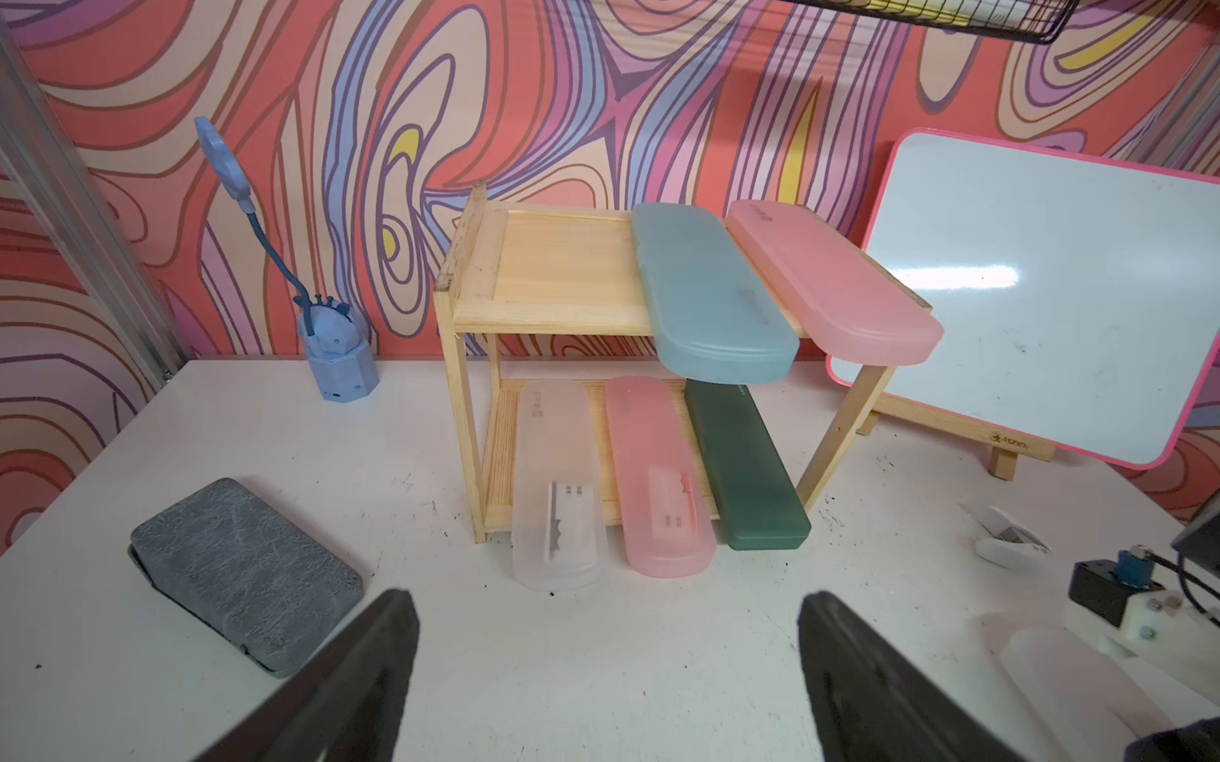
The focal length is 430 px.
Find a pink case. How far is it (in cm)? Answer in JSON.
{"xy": [667, 525], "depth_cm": 35.9}
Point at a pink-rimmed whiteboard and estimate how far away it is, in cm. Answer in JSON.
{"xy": [1057, 252], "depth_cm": 45.6}
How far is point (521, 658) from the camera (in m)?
0.310
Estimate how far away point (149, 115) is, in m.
0.395
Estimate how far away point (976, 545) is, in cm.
41.7
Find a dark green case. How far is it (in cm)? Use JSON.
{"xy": [764, 522], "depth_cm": 36.4}
